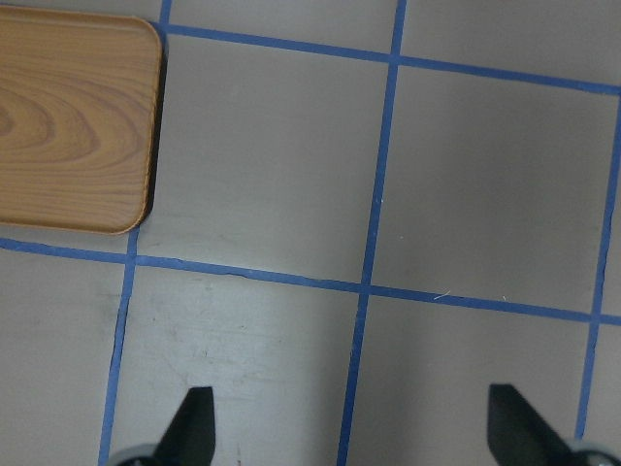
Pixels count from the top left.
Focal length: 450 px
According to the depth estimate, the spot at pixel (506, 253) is 465 mm from the camera.
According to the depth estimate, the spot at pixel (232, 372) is 460 mm from the camera.
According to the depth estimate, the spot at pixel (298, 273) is 462 mm from the camera.
